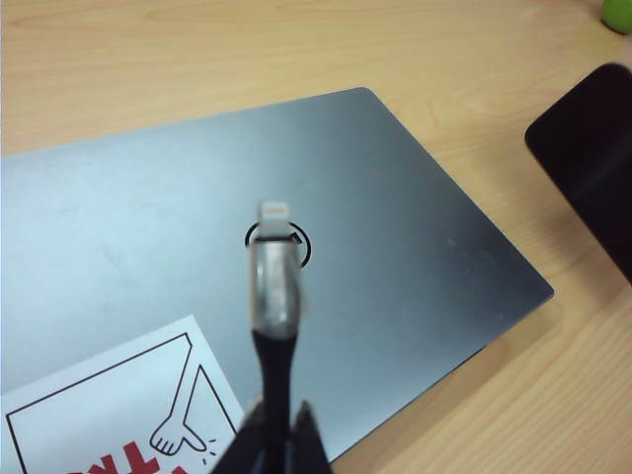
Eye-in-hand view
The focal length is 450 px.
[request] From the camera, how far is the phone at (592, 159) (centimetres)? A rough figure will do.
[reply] ~32 cm
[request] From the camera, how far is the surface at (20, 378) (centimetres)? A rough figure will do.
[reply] ~19 cm
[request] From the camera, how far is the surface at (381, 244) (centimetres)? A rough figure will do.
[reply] ~29 cm
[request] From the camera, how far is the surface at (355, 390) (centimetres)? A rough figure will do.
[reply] ~23 cm
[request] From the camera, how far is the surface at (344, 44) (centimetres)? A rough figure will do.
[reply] ~47 cm
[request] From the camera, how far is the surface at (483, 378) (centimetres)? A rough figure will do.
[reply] ~28 cm
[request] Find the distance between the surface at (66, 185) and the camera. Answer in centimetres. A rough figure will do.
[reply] ~25 cm
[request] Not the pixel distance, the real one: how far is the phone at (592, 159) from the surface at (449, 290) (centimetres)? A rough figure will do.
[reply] ~15 cm
